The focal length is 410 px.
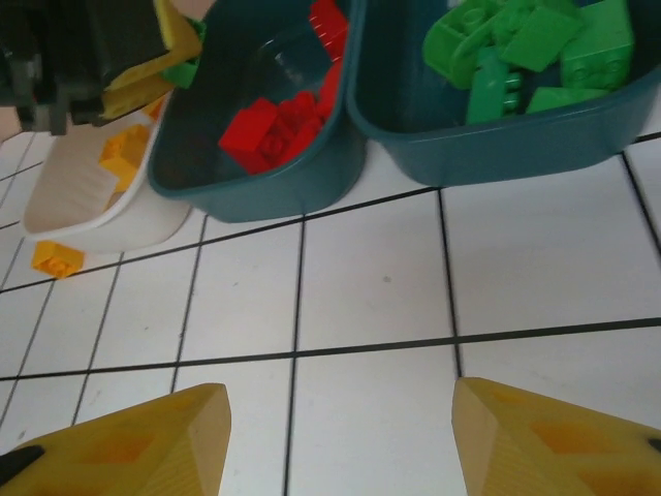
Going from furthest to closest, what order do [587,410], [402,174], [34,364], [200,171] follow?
[34,364] → [200,171] → [402,174] → [587,410]

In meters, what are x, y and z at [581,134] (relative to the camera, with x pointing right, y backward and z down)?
(0.117, -0.188, -0.055)

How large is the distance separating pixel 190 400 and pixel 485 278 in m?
0.185

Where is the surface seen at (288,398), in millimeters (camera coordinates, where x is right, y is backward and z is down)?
(-25, -246, 88)

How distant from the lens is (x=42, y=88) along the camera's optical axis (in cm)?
20.0

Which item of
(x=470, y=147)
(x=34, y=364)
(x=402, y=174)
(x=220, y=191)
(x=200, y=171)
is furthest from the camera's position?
(x=34, y=364)

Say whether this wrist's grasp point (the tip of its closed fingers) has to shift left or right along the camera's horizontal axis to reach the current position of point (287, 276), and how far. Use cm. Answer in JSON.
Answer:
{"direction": "left", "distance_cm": 3.2}

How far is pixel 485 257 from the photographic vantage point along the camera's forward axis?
0.754 feet

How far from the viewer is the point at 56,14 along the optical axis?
191mm

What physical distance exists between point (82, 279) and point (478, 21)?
0.405m

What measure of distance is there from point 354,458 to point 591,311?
140 millimetres

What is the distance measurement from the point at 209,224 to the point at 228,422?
27.5 cm

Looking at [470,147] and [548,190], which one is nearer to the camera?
[470,147]

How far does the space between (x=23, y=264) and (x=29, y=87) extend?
0.364m

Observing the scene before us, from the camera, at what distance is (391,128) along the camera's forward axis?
277 mm

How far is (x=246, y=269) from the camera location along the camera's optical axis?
307 millimetres

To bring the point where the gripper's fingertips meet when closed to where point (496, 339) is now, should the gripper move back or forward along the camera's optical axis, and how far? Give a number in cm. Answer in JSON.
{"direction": "forward", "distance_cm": 11.6}

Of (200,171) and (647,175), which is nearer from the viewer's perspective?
(647,175)

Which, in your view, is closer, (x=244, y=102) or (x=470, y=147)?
(x=470, y=147)

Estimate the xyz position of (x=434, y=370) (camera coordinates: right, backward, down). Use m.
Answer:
(0.055, -0.216, 0.063)

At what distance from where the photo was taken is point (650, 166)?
0.211 meters

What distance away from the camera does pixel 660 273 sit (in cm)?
18.9

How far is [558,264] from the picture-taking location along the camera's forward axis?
21.1cm

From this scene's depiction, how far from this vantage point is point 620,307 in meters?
0.191

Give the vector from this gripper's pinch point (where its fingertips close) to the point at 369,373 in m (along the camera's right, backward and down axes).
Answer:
(0.020, -0.138, 0.034)

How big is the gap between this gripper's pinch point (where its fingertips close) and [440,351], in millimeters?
139

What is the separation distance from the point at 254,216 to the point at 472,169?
157 millimetres
